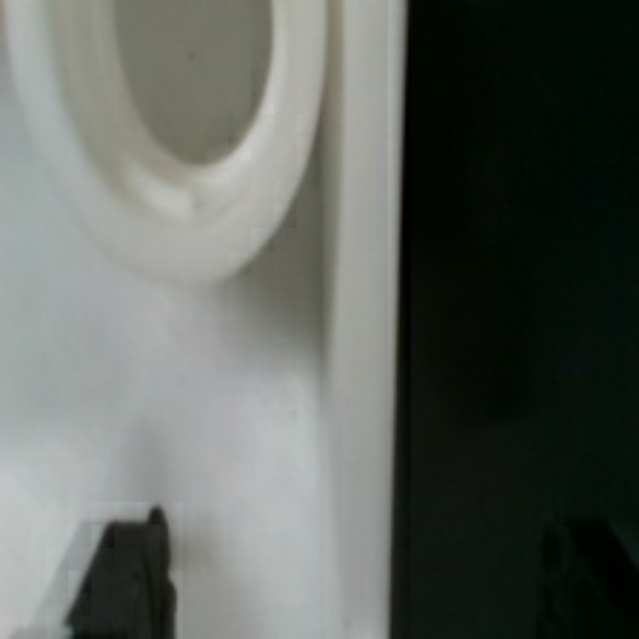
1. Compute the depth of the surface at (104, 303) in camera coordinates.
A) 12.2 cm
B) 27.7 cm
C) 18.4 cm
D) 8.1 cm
D)
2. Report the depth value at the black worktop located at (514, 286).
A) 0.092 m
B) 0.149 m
A)
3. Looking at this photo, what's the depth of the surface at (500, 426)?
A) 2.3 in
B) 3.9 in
B)
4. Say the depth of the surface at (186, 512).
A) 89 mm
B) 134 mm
A)
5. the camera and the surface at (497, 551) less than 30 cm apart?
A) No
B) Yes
B)
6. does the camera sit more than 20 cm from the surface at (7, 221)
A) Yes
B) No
B)
